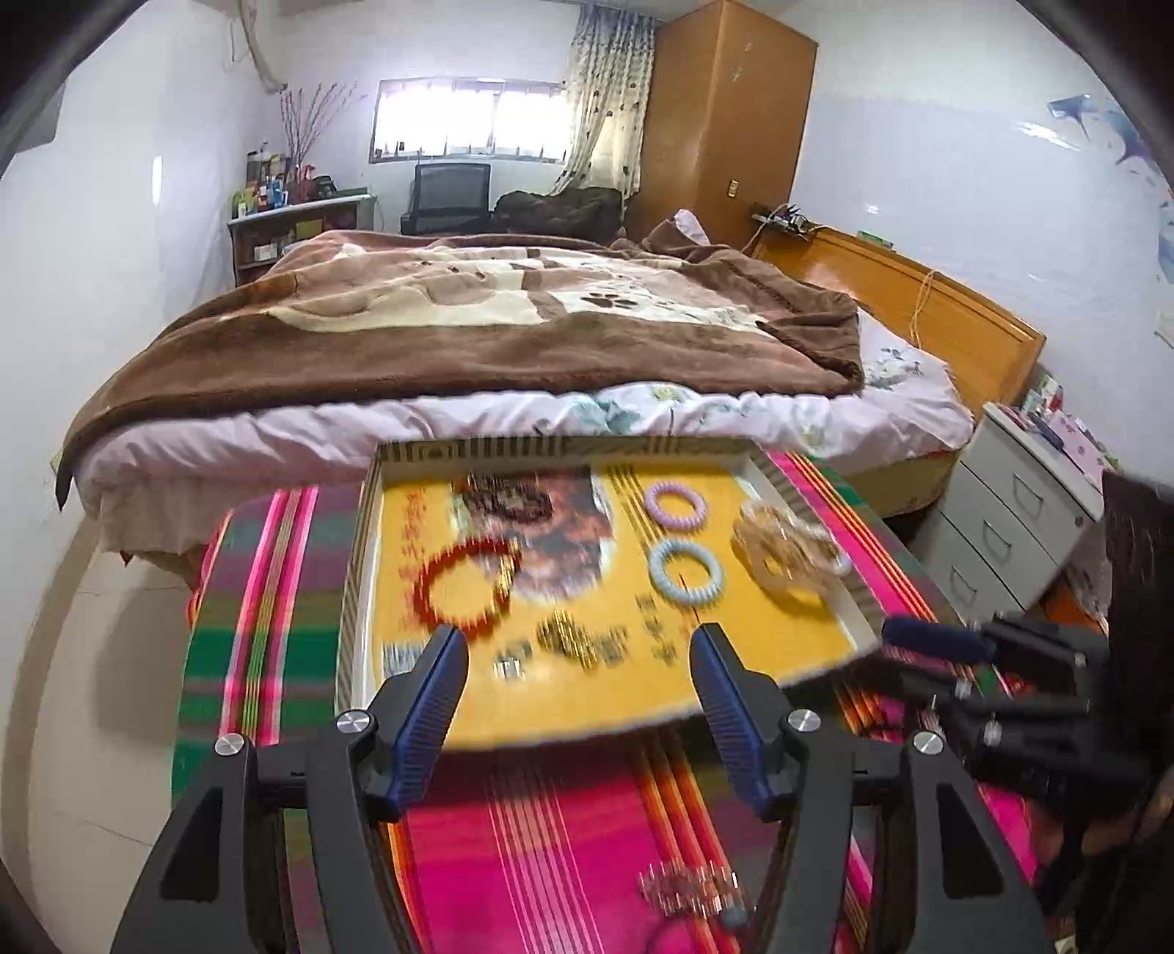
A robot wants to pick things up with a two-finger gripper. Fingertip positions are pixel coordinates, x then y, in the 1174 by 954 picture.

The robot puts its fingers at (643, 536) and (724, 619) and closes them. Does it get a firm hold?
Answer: Yes

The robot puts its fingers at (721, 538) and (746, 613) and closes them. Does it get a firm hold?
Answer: No

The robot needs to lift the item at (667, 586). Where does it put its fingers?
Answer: [[634, 552], [735, 597]]

